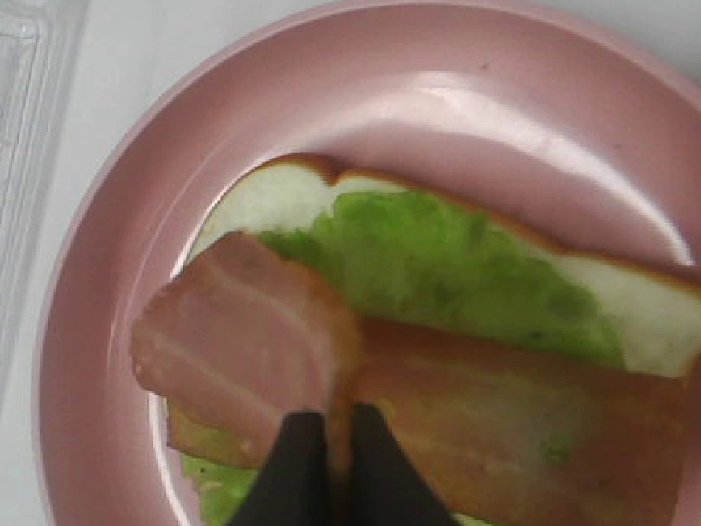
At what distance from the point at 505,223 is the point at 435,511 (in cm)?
11.2

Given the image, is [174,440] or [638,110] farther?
[174,440]

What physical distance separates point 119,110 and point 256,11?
0.057m

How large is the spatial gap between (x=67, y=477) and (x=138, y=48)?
136mm

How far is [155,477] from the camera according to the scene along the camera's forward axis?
238mm

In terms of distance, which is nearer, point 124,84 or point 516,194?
point 516,194

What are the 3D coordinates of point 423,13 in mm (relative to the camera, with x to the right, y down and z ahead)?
(18, -61, 191)

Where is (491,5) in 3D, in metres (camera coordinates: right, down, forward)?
(0.033, -0.060, 0.182)

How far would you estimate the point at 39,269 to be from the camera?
0.864ft

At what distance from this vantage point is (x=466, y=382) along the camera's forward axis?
0.601ft

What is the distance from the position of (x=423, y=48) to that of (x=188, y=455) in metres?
0.126

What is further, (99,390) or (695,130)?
(99,390)

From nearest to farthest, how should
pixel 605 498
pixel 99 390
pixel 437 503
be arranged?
1. pixel 437 503
2. pixel 605 498
3. pixel 99 390

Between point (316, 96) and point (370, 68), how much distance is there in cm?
1.7

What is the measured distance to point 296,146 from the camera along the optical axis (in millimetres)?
222

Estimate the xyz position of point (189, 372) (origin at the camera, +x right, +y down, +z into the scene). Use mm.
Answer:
(-38, 26, 180)

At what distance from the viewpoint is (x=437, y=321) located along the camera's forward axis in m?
0.188

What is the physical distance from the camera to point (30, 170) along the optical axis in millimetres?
264

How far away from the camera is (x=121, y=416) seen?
9.37 inches

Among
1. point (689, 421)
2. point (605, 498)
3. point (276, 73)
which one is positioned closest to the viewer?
point (605, 498)

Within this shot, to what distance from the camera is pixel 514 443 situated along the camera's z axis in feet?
0.590

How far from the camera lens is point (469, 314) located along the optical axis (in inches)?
7.28

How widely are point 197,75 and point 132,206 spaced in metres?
0.045
